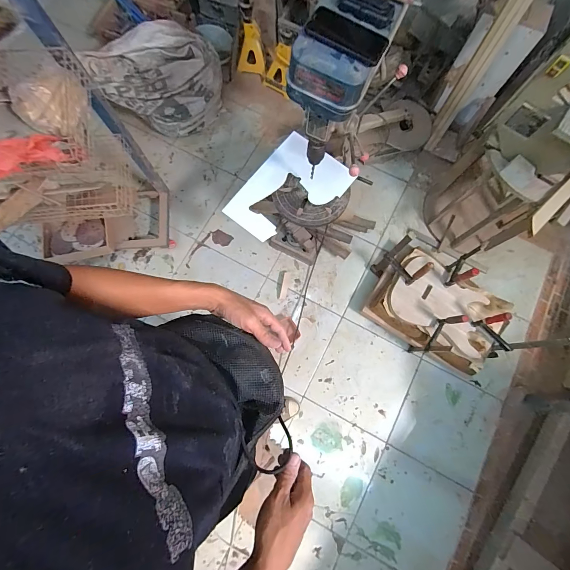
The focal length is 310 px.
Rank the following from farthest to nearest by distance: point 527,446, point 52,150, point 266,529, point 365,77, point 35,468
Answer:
point 527,446
point 52,150
point 365,77
point 266,529
point 35,468

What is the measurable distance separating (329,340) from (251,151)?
1073mm

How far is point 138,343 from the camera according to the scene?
0.28m

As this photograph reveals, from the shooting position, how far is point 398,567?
47.63 inches

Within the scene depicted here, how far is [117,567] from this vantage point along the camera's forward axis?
0.18 metres

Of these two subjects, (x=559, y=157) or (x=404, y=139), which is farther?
(x=404, y=139)

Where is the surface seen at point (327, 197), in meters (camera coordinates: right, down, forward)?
(0.152, -0.317, 1.120)

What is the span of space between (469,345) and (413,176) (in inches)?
35.71

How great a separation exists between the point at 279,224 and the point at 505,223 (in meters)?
1.06

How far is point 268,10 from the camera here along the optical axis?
1.65m

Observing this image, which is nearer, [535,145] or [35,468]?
[35,468]

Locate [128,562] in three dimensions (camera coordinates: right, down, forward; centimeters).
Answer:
(-9.4, 16.7, 18.6)

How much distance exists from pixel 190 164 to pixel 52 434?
1642 millimetres

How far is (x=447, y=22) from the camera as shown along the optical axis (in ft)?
4.89

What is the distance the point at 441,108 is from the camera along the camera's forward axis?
1.51m

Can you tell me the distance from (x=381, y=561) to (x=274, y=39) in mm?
2623

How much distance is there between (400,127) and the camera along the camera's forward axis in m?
1.48

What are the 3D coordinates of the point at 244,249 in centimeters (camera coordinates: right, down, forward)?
(-19.5, -17.1, 151.1)

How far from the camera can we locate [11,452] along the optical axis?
0.503 feet

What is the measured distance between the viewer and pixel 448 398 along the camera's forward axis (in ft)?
4.44

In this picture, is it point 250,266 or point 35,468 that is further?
point 250,266

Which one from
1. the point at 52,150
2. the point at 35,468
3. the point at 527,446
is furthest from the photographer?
the point at 527,446

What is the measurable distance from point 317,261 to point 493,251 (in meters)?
0.88
